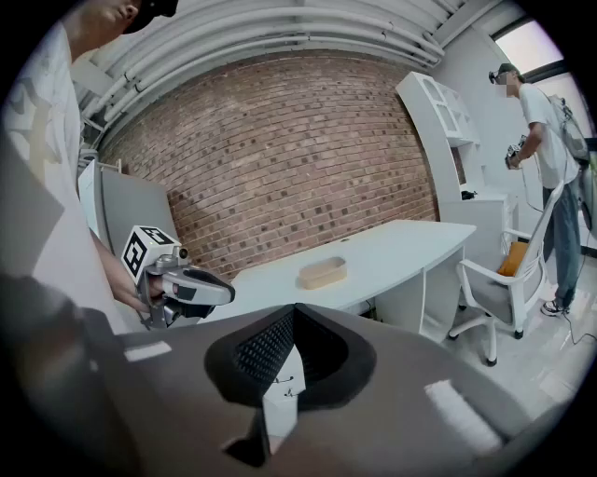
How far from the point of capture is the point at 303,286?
0.483 meters

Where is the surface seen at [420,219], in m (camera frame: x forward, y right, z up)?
(0.983, 1.052, 0.149)

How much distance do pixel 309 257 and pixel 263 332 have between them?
2.367ft

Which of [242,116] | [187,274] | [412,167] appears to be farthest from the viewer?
[412,167]

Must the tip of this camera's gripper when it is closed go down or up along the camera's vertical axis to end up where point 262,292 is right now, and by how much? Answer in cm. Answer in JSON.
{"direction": "down", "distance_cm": 17.4}

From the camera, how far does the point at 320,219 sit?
0.920 meters

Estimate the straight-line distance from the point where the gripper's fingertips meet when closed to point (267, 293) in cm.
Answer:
47.1

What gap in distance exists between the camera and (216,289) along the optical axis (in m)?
0.176

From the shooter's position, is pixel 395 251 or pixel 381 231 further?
pixel 381 231

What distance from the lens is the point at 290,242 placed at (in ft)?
3.034

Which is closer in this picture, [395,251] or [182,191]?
[395,251]

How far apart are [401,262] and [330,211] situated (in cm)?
58.1

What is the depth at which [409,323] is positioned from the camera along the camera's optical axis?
503mm

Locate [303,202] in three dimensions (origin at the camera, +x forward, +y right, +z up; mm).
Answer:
(897, 39, 222)

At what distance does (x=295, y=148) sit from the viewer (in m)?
0.844

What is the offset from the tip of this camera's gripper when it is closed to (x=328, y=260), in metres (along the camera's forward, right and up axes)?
(0.435, 0.129, -0.040)

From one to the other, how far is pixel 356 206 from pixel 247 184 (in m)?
0.748

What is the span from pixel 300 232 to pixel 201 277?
2.426 ft

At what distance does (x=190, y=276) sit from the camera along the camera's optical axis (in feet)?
0.656

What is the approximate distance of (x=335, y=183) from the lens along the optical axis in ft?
2.937

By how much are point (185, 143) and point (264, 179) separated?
27.82 inches

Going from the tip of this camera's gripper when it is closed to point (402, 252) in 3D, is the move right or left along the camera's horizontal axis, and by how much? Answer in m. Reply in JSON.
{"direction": "right", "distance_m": 0.406}

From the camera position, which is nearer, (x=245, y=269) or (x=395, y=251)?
(x=395, y=251)

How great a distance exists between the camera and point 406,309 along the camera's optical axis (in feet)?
1.686

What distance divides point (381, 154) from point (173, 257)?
1.278m

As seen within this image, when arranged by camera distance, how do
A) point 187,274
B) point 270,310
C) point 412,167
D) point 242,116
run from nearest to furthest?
point 270,310
point 187,274
point 242,116
point 412,167

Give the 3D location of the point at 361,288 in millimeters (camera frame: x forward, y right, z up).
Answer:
(374, 184, -149)
